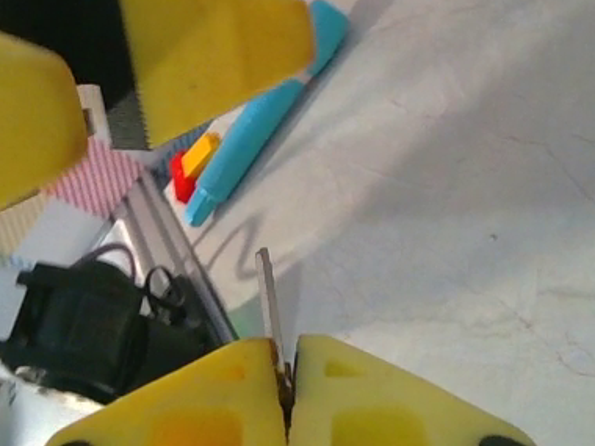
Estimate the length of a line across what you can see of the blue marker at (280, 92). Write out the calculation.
Actual span ≈ 23.1 cm
Edges: (194, 224), (336, 8)
Span in the image = √((336 − 194)² + (224 − 8)²) = 258 px
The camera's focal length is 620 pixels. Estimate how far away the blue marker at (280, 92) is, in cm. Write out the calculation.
Depth = focal length × actual span / span in the image = 620 × 23.1 / 258 = 55.5 cm
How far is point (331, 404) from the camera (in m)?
0.071
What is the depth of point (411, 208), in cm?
39.8
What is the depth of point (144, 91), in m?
0.170
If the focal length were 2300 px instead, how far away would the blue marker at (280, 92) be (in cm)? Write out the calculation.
Depth = focal length × actual span / span in the image = 2300 × 23.1 / 258 = 205.9 cm
